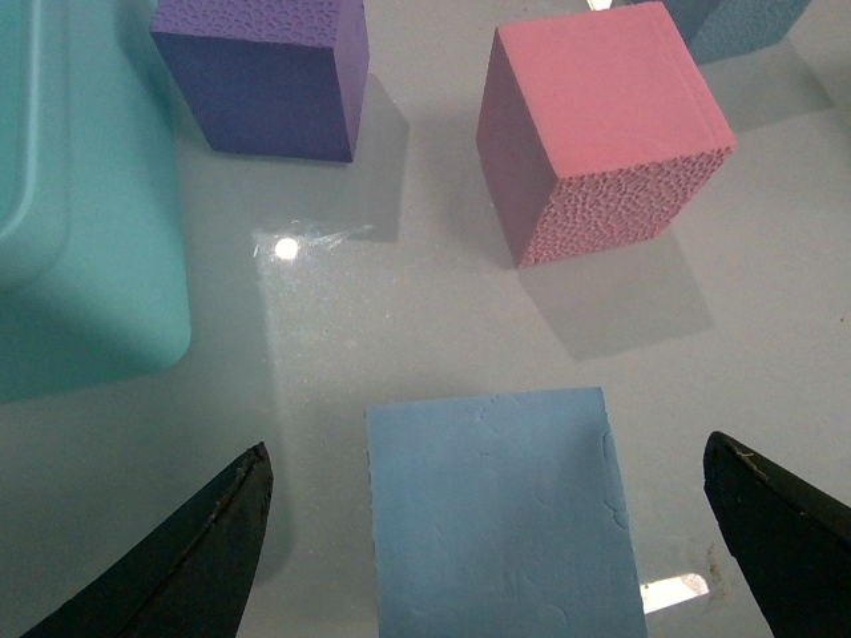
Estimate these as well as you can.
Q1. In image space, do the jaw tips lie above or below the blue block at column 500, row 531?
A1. above

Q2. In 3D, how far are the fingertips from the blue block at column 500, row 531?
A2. 28 mm

